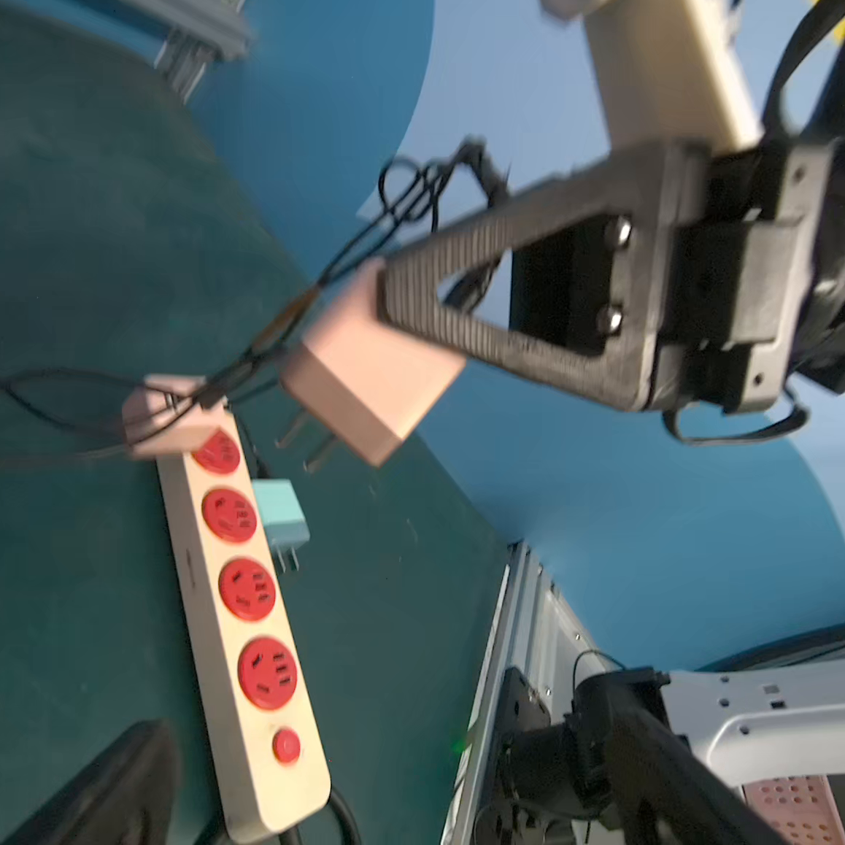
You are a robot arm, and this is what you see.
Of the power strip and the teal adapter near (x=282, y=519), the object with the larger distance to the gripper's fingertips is the teal adapter.
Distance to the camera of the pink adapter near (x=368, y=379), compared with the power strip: closer.
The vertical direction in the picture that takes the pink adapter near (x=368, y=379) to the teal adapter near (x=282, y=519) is down.
